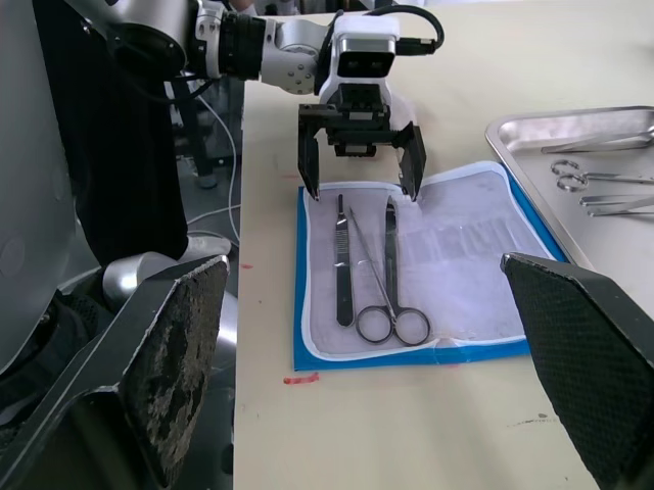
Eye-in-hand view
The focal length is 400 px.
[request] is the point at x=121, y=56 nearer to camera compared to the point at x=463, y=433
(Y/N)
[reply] N.
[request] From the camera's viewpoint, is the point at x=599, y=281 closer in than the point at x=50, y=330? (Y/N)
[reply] Y.
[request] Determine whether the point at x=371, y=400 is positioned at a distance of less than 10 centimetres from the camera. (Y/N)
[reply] N.
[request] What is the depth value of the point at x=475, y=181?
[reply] 33.8 centimetres, roughly.
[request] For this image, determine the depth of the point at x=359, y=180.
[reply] I'd say 36.0 centimetres.
